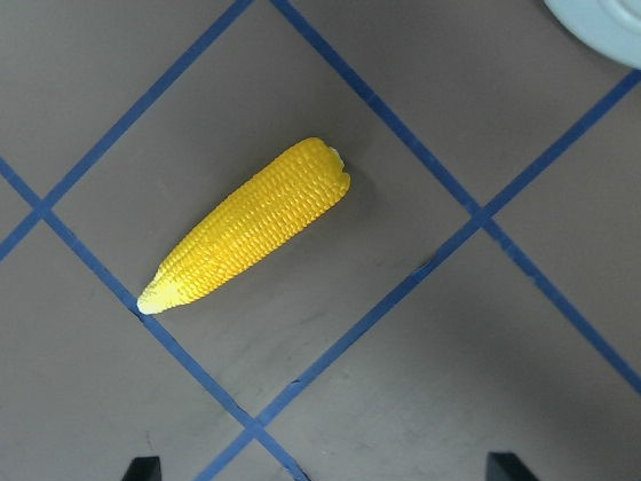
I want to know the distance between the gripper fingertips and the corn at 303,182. 22.6 cm
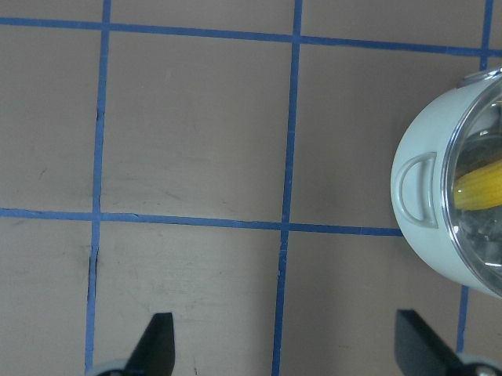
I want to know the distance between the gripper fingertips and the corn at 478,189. 32.5 cm
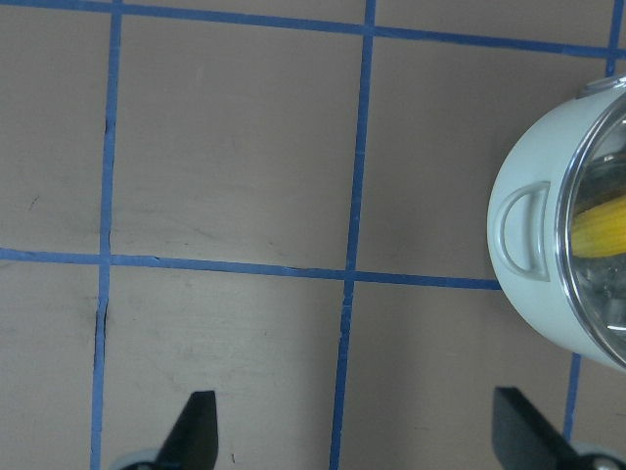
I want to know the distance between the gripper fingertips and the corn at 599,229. 31.4 cm
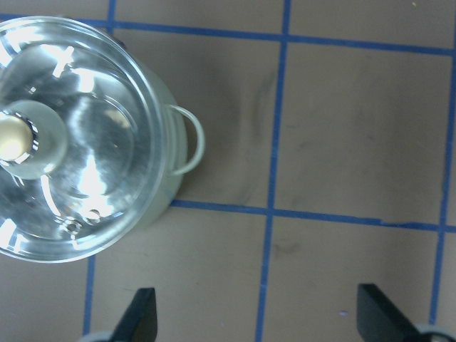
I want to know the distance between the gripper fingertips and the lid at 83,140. 26.6 cm
